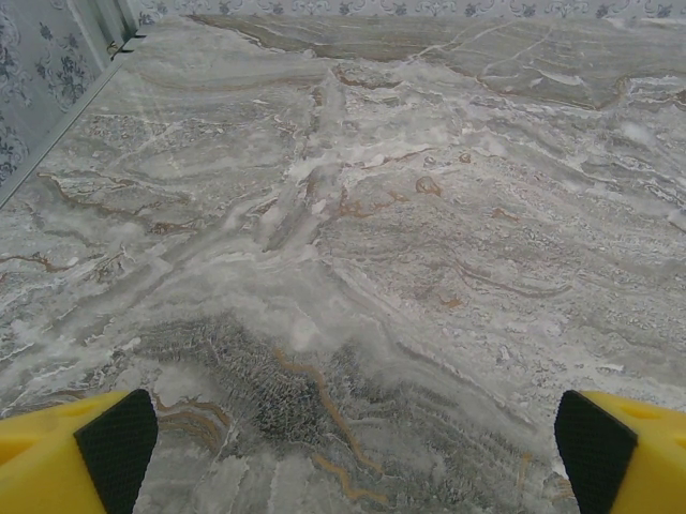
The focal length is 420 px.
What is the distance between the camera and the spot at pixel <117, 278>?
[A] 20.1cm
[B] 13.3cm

A

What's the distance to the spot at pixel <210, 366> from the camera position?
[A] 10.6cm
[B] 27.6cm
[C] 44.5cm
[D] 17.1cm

D

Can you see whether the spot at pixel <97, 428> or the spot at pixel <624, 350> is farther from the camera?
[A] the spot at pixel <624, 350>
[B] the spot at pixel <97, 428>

A

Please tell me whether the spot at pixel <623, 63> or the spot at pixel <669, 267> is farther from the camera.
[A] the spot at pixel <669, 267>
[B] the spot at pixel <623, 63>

B

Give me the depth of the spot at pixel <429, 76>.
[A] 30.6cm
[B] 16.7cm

A

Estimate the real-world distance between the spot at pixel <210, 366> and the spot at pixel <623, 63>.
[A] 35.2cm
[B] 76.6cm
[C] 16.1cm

A

